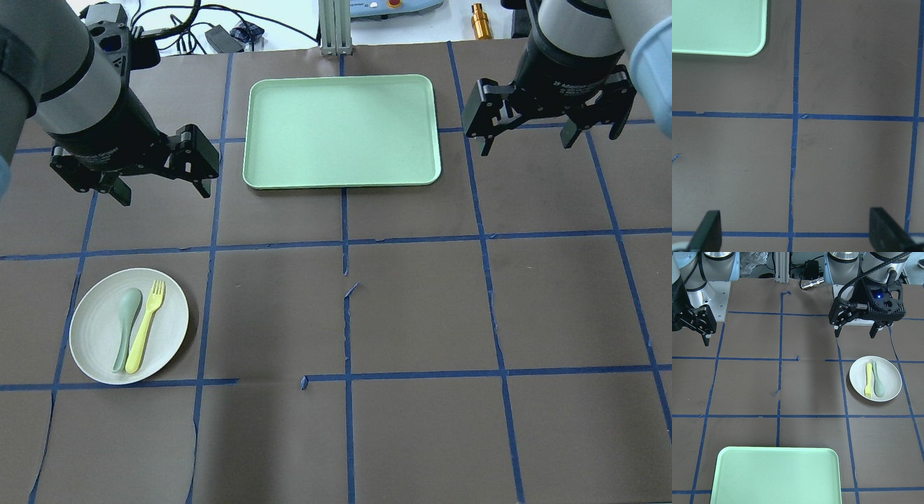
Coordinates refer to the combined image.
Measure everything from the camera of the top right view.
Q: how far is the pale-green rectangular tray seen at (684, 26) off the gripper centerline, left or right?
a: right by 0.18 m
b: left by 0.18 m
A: b
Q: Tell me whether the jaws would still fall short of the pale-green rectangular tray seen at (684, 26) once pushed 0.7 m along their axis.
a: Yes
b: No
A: b
